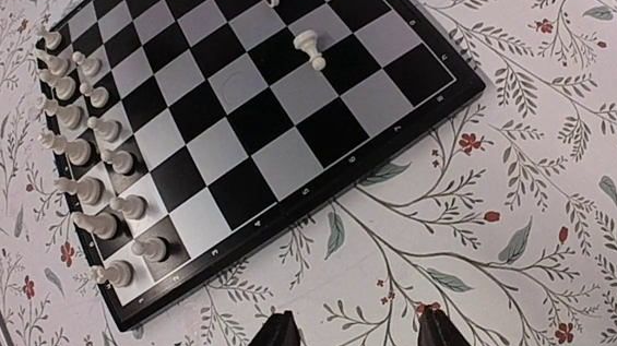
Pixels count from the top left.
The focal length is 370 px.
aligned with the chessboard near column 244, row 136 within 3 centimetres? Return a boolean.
false
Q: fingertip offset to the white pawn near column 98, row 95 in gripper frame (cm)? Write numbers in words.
left eighteen centimetres, up two centimetres and forward sixteen centimetres
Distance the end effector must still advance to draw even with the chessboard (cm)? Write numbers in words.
thirteen centimetres
